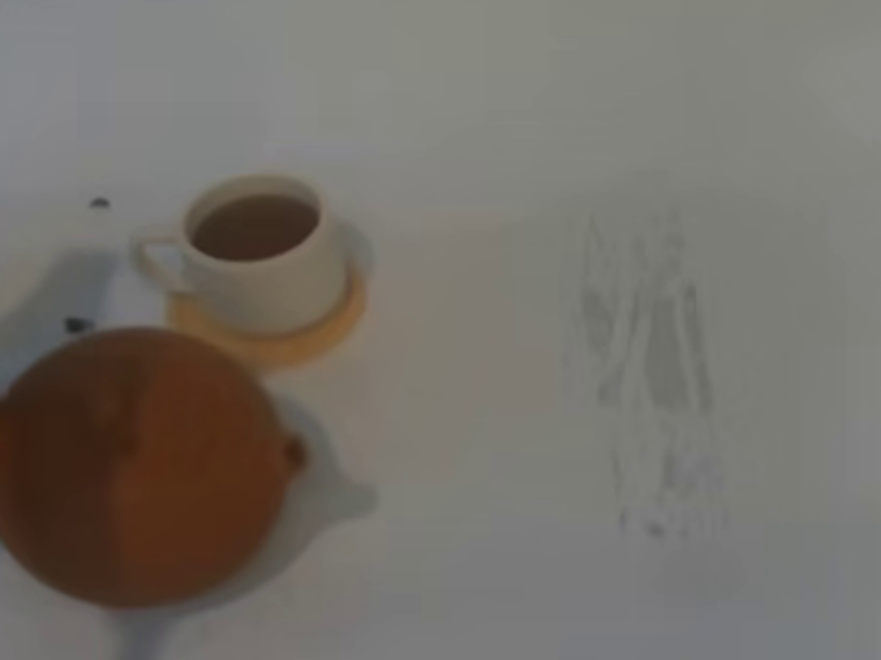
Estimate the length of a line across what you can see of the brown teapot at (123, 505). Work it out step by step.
Physical size ≈ 7.9 cm
Edges: (123, 330), (123, 607)
Apparent size = 607 - 330 = 277 px
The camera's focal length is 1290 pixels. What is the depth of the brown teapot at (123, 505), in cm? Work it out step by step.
Distance = focal length · physical size / apparent size = 1290 · 7.9 / 277 = 36.8 cm
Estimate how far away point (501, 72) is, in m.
0.59
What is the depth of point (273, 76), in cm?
59.4
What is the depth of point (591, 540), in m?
0.42
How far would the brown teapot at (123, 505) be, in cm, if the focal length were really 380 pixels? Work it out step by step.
Distance = focal length · physical size / apparent size = 380 · 7.9 / 277 = 10.8 cm
